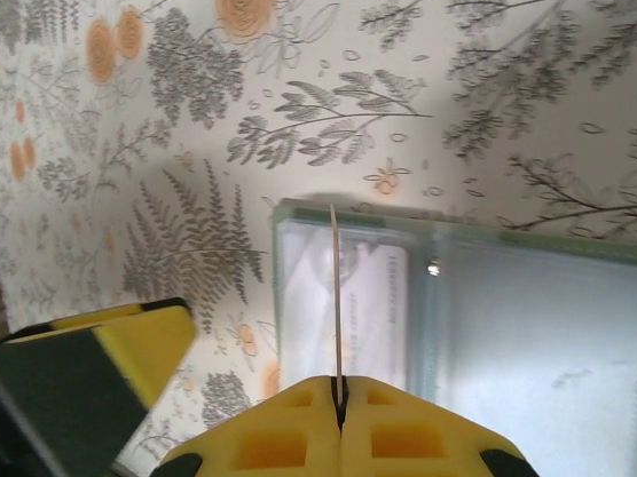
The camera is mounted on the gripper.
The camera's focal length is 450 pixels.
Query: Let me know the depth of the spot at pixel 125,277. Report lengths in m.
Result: 0.324 m.
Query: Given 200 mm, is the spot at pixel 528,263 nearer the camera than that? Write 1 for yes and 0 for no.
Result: 1
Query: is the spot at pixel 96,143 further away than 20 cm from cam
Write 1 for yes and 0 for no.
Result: 1
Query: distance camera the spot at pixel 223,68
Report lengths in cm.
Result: 21.4 cm.
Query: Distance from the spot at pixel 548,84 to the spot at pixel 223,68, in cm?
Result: 14.8 cm.
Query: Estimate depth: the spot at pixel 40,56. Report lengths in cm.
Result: 36.1 cm.
